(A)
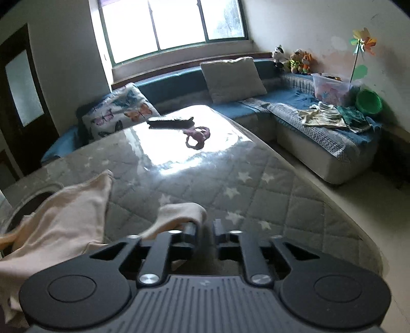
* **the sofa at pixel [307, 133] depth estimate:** 43.3 in.
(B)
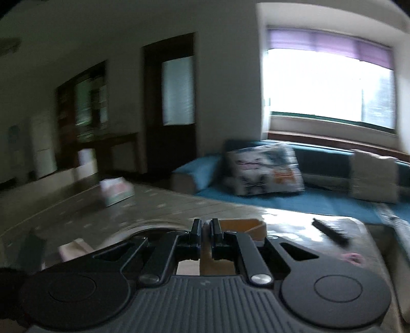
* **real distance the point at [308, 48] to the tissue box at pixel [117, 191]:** 111.1 in.
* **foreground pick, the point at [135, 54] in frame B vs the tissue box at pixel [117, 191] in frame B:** The tissue box at pixel [117, 191] in frame B.
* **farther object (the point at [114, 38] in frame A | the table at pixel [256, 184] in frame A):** The point at [114, 38] in frame A.
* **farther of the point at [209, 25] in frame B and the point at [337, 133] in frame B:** The point at [337, 133] in frame B.
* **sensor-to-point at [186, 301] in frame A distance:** 1.9 in.
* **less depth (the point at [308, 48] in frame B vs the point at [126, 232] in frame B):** The point at [126, 232] in frame B.
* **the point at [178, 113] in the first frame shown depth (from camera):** 24.6 in.
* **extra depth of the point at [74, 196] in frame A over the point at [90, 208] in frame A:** 1.7 in.
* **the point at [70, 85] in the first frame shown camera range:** 57.8 in.
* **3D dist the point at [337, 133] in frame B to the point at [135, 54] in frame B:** 120.3 in.
